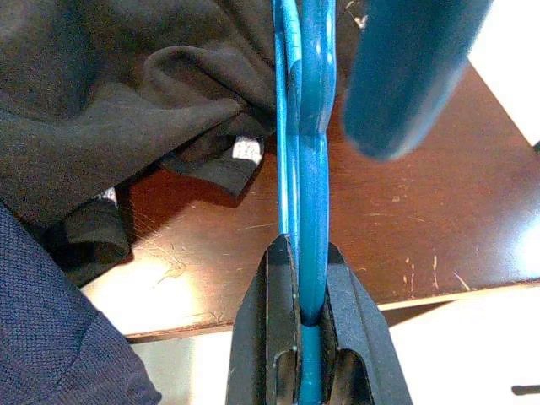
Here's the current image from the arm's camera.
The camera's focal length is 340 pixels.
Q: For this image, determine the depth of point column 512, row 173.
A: 26.6cm.
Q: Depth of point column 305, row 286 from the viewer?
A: 7.4cm.
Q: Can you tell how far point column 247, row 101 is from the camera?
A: 21.2cm.
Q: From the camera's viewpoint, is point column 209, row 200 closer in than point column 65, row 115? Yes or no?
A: No.
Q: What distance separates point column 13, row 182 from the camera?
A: 13.1cm.
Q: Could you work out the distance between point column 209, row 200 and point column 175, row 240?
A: 3.2cm.
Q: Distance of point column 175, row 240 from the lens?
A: 19.2cm.
